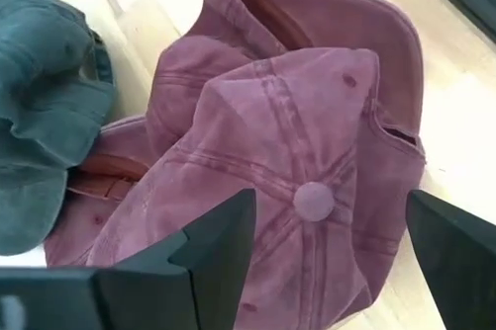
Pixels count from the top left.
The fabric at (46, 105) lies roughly 0.238m from the fingertips.
